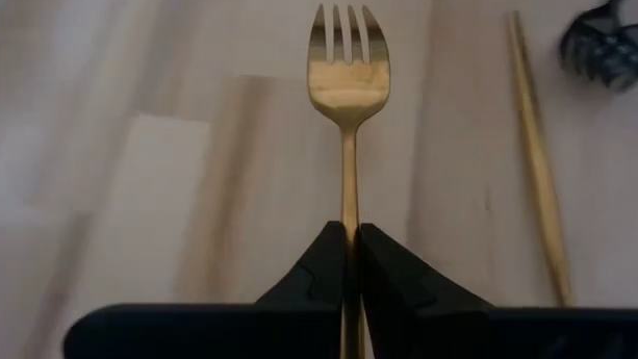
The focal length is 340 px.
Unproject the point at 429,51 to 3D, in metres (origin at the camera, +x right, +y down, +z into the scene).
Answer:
(0.051, -0.059, 0.155)

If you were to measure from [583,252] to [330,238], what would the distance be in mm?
106

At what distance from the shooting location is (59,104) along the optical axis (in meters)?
0.17

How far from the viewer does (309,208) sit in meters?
0.14

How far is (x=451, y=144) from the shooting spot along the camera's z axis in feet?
0.47

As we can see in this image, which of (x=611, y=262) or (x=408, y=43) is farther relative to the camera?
(x=408, y=43)

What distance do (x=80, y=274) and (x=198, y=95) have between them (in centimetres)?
9.4

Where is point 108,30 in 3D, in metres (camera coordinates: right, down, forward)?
(-0.109, -0.077, 0.176)

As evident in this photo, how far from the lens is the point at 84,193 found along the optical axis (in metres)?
0.15

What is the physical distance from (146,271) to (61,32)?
0.448 feet

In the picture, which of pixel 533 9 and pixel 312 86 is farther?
pixel 533 9

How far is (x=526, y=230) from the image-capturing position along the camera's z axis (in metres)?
0.13

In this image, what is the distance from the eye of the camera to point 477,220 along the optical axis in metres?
0.13

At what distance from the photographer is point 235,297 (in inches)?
5.36

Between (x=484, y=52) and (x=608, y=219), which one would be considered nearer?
(x=608, y=219)

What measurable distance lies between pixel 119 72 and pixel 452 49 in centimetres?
16.2

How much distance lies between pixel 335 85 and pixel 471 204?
0.07 meters

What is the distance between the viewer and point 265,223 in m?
0.14

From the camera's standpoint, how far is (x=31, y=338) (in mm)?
140

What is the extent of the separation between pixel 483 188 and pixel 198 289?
0.12 m

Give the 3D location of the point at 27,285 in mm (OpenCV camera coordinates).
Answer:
(-126, 46, 146)
